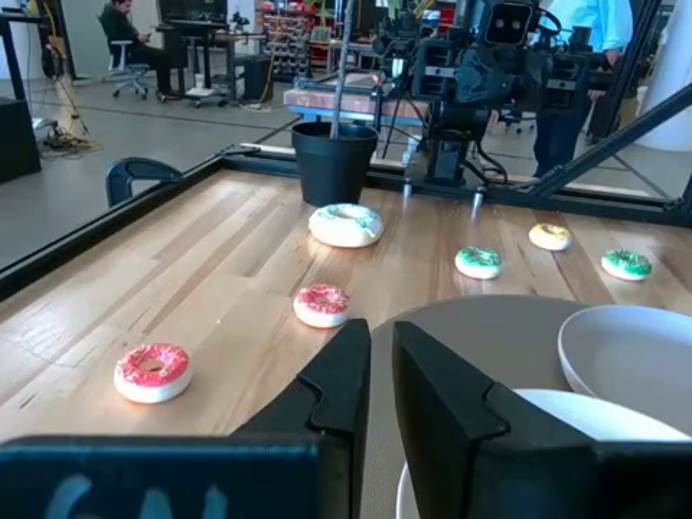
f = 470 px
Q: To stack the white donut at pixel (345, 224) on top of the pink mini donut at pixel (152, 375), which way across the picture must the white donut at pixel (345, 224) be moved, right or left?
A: left
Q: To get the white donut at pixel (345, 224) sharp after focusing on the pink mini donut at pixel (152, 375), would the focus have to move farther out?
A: yes
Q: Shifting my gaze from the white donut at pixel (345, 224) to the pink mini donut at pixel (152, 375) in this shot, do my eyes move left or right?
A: left
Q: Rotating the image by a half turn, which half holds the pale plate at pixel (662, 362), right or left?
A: left
